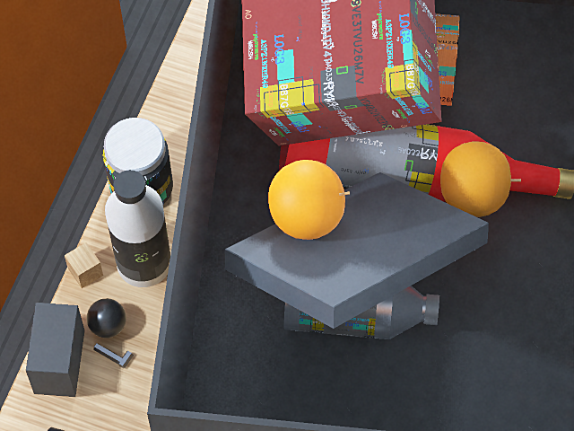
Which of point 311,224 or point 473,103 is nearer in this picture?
point 311,224

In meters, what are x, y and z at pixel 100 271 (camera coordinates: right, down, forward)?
(-0.190, 0.057, 2.000)

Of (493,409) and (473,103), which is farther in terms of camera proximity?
(473,103)

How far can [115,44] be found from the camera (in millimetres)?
3071

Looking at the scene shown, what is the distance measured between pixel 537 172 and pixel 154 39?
1.251m

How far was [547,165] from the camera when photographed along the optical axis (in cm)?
205.7

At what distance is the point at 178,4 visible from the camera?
317.3 cm

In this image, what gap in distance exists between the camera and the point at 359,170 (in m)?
1.971

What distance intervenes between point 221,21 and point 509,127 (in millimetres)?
332

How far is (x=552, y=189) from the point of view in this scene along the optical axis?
6.606 ft

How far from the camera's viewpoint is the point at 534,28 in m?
2.131

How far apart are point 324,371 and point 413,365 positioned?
0.292 feet

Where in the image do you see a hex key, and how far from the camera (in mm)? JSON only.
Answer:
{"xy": [114, 356], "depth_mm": 1964}

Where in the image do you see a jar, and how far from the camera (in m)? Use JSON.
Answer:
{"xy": [139, 154], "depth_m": 1.962}

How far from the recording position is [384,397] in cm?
194.5

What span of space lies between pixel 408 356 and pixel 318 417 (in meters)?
0.111

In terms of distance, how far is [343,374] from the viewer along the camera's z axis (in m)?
1.956

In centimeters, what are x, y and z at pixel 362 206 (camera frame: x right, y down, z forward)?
(7.4, -0.8, 191.0)

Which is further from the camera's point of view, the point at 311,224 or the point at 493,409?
the point at 493,409
